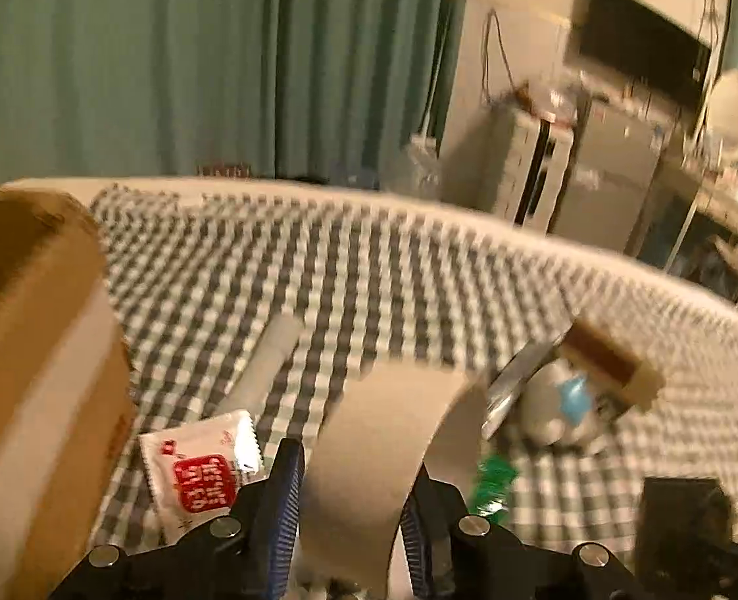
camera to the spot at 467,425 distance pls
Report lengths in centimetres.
15.2 cm from the camera.
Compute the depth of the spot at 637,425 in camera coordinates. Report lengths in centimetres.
The depth is 23.8 cm.
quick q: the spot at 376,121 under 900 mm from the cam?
no
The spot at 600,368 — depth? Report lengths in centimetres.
I'd estimate 20.7 cm.
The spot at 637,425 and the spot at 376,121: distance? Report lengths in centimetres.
That's roughly 186.4 cm.
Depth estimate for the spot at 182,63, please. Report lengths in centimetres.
It's about 102.6 cm away.
